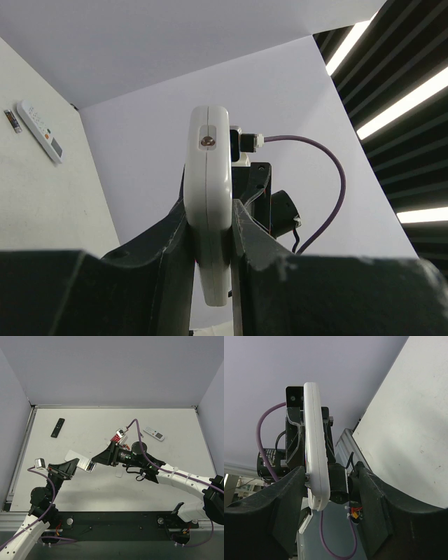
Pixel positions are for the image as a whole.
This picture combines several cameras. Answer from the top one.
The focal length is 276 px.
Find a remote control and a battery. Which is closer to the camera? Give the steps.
Remote control: pixel (41, 131), depth: about 55.2 cm
Battery: pixel (12, 121), depth: about 49.0 cm
Comparison: 49.0 < 55.2
Closer: battery
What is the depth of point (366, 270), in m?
0.04
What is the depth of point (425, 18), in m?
1.83
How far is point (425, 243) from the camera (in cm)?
234.2
